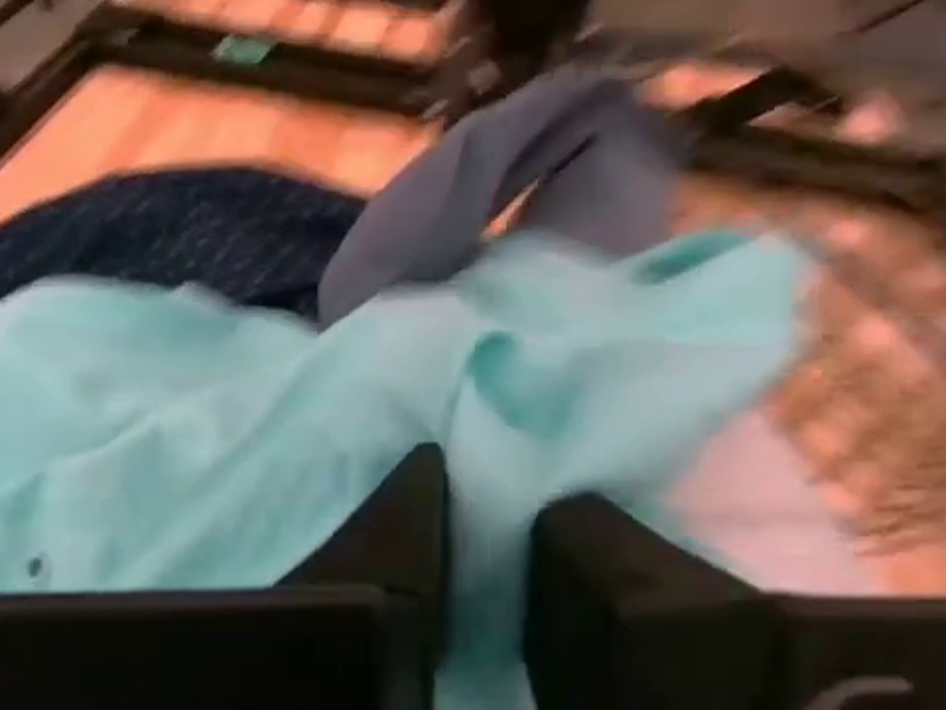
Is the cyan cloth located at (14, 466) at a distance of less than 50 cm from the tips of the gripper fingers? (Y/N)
Y
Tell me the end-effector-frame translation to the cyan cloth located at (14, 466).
15.5 cm to the left, then 5.8 cm down, then 10.4 cm forward
